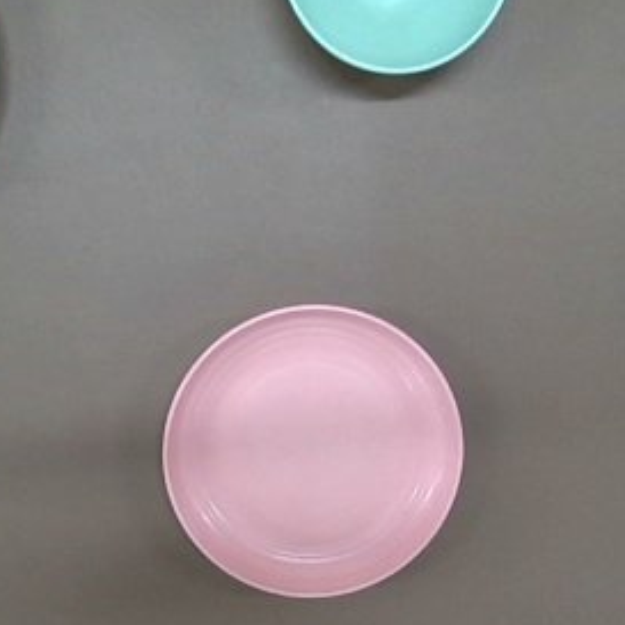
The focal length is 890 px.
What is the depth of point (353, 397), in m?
0.597
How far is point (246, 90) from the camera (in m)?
0.555
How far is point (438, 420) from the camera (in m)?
0.587
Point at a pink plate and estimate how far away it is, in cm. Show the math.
Location: (314, 438)
Edge pixels: (208, 556), (418, 345)
Apparent span = √((418 − 208)² + (556 − 345)²) = 298 px
Physical span ≈ 19.8 cm
Distance from the camera = focal length × physical span / apparent span = 890 × 19.8 / 298 = 59.1 cm
